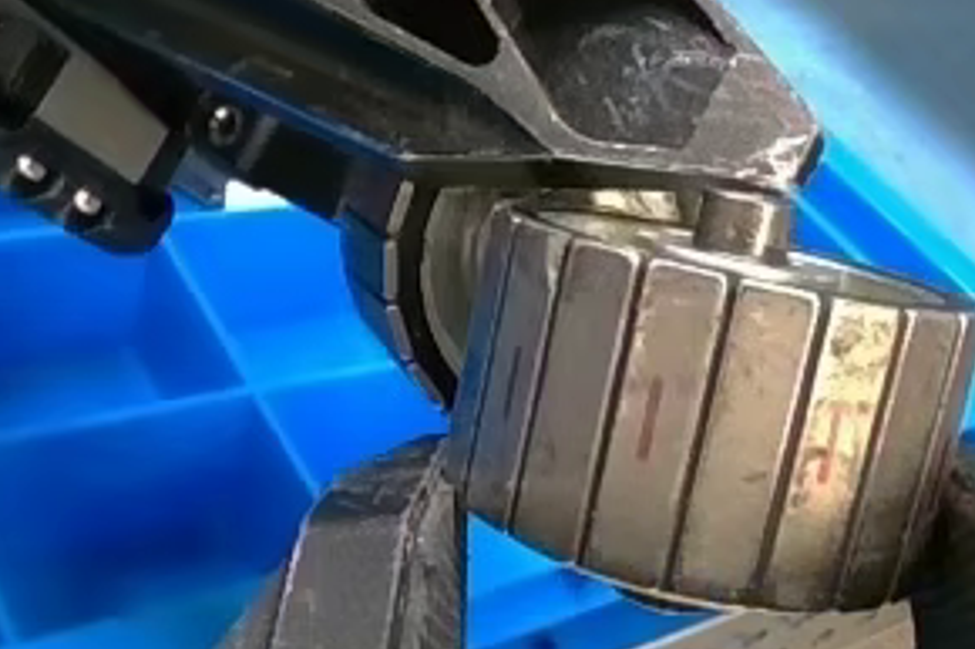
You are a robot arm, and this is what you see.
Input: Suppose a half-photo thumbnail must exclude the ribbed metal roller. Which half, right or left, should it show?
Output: left
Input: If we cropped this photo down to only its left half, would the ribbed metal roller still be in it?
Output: no
